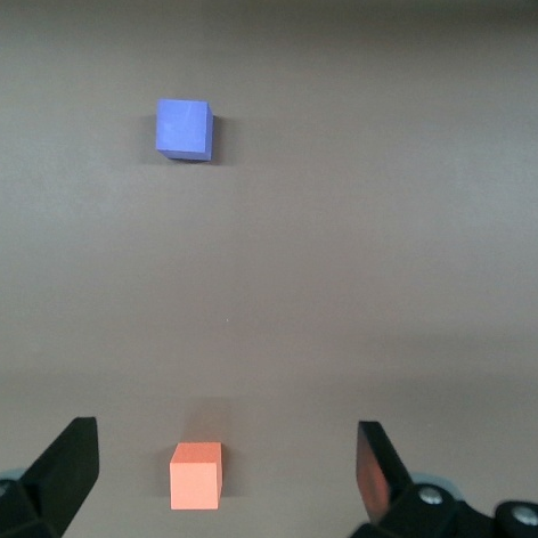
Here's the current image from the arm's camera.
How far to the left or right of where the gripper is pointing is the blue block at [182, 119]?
From here, 7.8 centimetres left.
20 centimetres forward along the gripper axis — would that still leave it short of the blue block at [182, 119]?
yes
